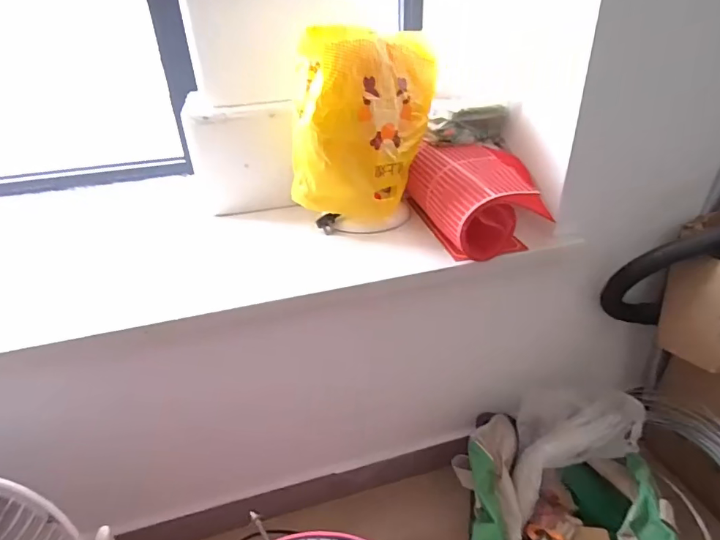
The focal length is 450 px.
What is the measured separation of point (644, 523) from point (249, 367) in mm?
716

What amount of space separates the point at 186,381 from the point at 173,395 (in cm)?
3.0

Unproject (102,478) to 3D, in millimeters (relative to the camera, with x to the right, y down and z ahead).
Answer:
(-400, 325, 697)

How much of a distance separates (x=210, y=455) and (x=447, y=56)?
3.444 feet

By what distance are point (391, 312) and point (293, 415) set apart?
29.9 centimetres

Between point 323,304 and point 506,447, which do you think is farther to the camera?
point 323,304

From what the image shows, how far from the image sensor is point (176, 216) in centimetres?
120.5

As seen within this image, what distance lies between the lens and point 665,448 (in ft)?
3.288

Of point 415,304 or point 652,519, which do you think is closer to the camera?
point 652,519

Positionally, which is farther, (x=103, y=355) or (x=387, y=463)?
(x=387, y=463)

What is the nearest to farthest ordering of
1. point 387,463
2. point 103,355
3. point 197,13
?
point 103,355 → point 197,13 → point 387,463

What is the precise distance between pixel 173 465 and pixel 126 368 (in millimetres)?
206

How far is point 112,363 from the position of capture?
68.3 centimetres

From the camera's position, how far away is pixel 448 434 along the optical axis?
101.3 centimetres

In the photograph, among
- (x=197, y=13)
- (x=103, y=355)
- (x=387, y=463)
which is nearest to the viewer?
(x=103, y=355)

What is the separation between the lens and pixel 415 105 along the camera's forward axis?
0.810 m

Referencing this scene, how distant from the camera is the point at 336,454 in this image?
95.1 centimetres

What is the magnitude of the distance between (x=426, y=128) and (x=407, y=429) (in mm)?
650

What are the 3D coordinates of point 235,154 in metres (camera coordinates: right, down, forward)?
(-0.253, -0.234, 0.909)

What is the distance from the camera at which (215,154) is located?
3.003 feet

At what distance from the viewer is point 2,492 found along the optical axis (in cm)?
52.8

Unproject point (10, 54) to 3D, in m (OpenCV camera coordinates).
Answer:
(-0.979, -0.604, 1.261)

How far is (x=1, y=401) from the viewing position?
0.648 meters
